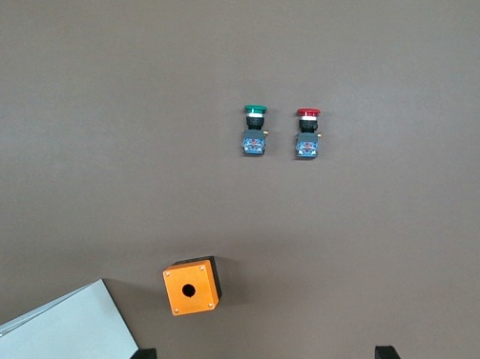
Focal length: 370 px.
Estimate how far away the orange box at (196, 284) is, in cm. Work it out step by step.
Physical span ≈ 8.3 cm
Edge pixels: (167, 291), (218, 280)
Apparent span = √((218 − 167)² + (291 − 280)²) = 52 px
Distance from the camera = focal length × physical span ÷ apparent span = 370 × 8.3 ÷ 52 = 59.1 cm
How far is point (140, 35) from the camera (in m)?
0.61
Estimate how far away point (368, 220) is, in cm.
64.1
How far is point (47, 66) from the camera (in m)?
0.62
